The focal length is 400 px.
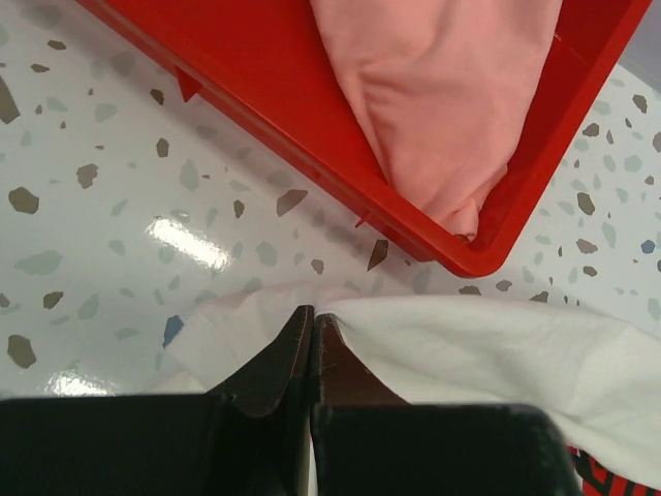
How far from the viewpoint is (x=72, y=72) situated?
26.7 centimetres

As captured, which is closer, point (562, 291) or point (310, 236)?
point (310, 236)

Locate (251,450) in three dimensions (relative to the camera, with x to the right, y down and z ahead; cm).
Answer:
(-1.0, 2.4, 4.9)

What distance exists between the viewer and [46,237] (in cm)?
24.7

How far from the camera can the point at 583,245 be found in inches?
13.16

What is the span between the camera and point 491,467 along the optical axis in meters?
0.030

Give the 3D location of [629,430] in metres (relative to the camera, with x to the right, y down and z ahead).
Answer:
(0.193, 0.118, 0.262)

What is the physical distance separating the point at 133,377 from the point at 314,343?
0.616 ft

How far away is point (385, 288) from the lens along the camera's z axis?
0.290 meters

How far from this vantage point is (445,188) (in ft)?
0.822

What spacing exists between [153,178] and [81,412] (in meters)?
0.263

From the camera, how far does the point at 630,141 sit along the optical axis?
365mm

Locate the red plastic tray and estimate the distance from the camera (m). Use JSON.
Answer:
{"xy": [258, 72], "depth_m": 0.292}

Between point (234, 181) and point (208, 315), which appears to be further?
point (234, 181)

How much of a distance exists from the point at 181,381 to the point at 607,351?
25.9 centimetres

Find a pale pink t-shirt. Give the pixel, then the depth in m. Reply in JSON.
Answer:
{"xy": [444, 93], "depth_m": 0.248}

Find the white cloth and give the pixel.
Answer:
(465, 346)

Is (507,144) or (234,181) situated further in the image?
(234,181)

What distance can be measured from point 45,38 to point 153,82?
72mm

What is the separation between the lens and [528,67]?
235 mm
